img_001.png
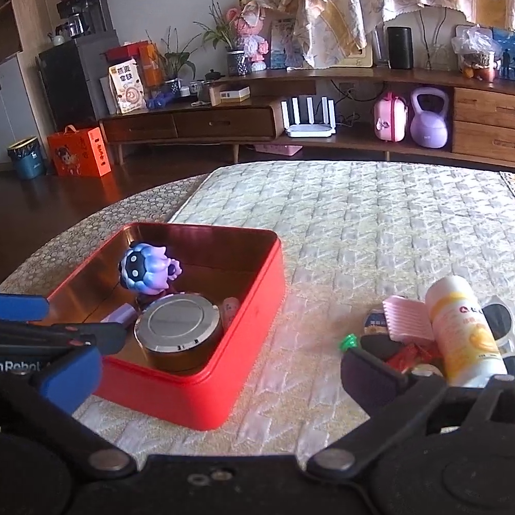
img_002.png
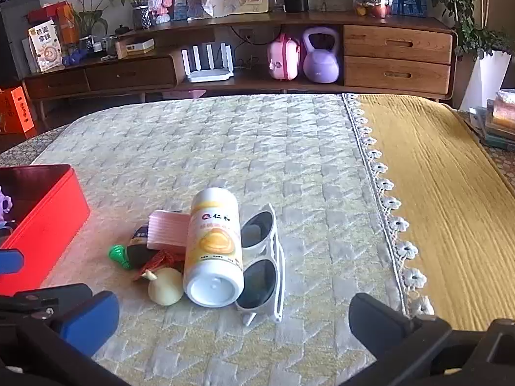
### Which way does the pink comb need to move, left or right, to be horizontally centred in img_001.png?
left

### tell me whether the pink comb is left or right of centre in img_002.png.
left

